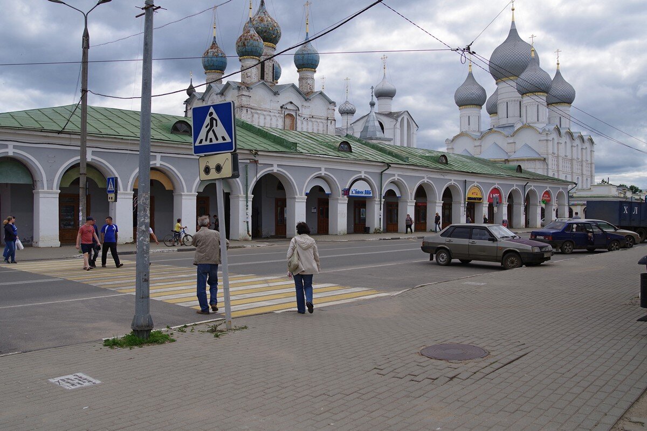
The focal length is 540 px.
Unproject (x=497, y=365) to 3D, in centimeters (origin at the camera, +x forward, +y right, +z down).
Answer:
(606, 196, 168)

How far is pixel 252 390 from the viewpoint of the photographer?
532cm

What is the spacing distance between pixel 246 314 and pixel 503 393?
5363 millimetres

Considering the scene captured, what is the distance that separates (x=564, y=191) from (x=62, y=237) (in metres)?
51.0

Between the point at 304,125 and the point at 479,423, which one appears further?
the point at 304,125

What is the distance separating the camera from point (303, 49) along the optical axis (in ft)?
188

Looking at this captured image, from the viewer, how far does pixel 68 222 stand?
27.0 meters

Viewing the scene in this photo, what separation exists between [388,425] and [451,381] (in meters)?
1.37

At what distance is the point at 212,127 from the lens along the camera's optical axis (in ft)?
25.7

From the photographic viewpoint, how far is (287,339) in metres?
7.47

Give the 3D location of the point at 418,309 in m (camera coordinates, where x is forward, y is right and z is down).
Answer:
(9.88, 1.74, 1.72)

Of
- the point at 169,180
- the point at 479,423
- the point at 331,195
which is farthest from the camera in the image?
the point at 331,195

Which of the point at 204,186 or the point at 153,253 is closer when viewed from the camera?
the point at 153,253

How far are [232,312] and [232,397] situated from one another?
4.64 metres

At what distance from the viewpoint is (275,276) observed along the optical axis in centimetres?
1500

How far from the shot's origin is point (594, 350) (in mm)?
6711

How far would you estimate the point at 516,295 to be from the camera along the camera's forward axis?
1134cm

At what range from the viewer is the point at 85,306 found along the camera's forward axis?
10172 mm

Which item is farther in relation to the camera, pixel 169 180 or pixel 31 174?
pixel 169 180

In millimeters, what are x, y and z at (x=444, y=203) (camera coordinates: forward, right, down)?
(46844, 10498, -1005)

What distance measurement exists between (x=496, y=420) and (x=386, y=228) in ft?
121

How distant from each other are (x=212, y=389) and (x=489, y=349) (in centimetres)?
349

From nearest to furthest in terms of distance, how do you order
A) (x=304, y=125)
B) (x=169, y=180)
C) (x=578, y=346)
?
(x=578, y=346) → (x=169, y=180) → (x=304, y=125)
